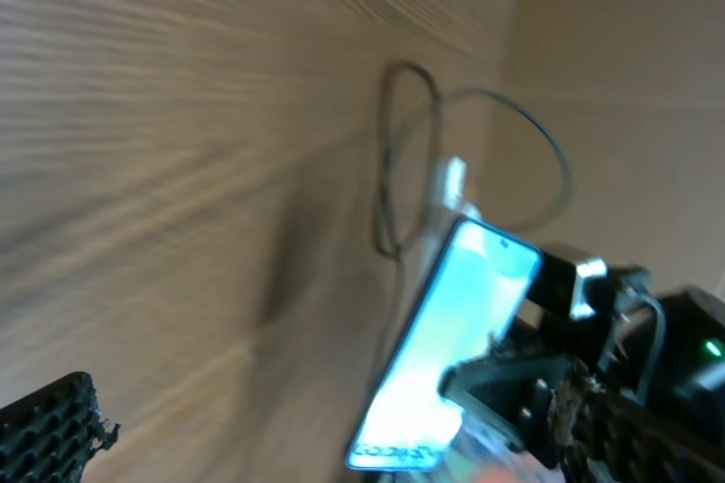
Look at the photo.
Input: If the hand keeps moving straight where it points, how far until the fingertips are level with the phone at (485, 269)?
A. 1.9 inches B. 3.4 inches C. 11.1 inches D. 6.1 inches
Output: D
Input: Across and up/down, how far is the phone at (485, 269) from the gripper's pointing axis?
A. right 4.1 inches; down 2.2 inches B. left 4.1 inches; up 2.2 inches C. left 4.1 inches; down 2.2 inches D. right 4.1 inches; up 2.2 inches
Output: A
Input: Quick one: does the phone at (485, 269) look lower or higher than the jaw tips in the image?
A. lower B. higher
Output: B
